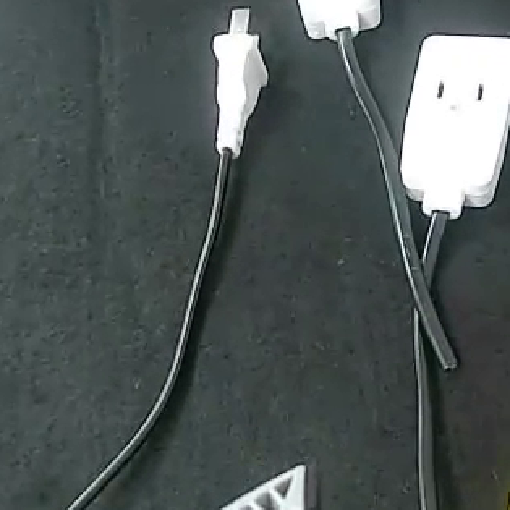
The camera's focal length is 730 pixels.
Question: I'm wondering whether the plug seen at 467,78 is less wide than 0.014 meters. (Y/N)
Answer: N.

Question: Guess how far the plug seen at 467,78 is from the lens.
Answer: 222 millimeters or so.

